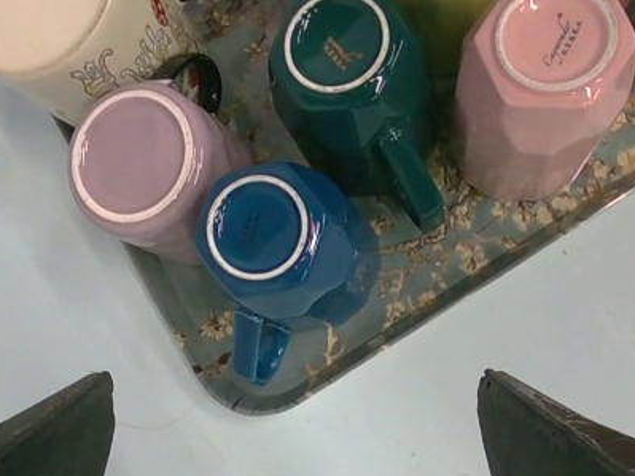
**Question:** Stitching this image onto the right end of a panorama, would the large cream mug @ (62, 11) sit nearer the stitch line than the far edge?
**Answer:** yes

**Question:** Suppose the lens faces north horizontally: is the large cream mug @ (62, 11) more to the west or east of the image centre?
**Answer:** west

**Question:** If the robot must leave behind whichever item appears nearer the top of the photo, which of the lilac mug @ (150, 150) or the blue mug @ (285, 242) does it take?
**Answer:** the blue mug

